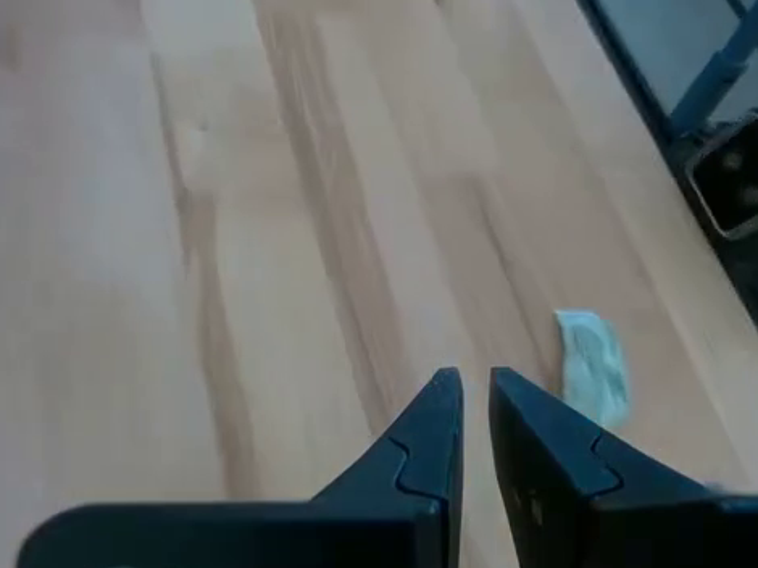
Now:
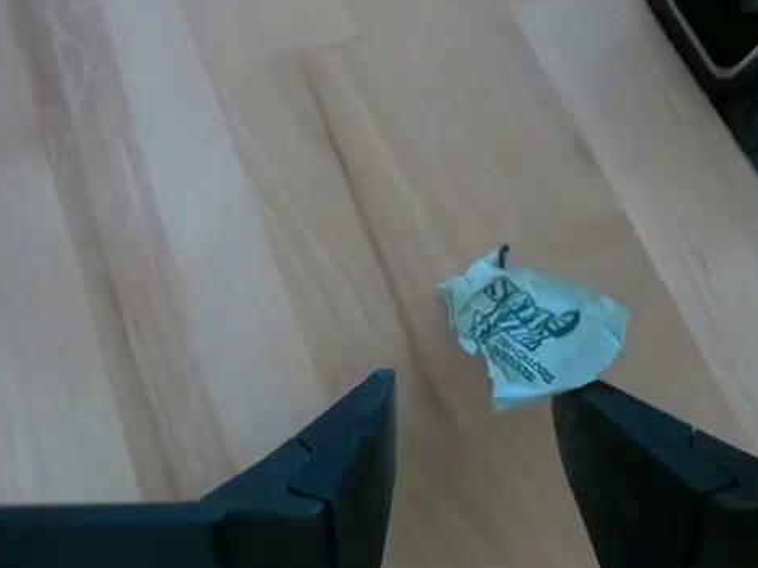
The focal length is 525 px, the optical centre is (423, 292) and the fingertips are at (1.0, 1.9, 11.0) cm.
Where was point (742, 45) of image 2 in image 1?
[736, 221]
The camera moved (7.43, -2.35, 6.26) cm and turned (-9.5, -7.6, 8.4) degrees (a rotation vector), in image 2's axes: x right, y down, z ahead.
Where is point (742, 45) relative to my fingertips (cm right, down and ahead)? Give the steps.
Same point in image 1: (736, 221)
Lens distortion: small
Corrected for the turn = (736, 221) rotated by (9.5, 7.6, -8.4) degrees = (834, 60)
Disparity in x = 834 - 742 = 92 px
Pixels from centre = 834 - 423 = 411 px
Depth = (focal length * move right - pixels from centre * move ahead) / disparity = (525 * 7.43 - 411 * 6.26) / 92 = (3900.75 - 2572.86) / 92 = 1327.89 / 92 = 14.4 cm
Right of the camera = (x - centre x) * depth / focal length = (742 - 423) * 14.4 / 525 = 8.7 cm
Down from the camera = (y - centre y) * depth / focal length = (45 - 292) * 14.4 / 525 = -6.8 cm
From the fingertips = (right, down, depth) - fingertips = (8.7, -6.8, 14.4) - (1.0, 1.9, 11.0) = (7.7, -8.7, 3.4) cm
If I closed now, would that point be between the fingertips? no
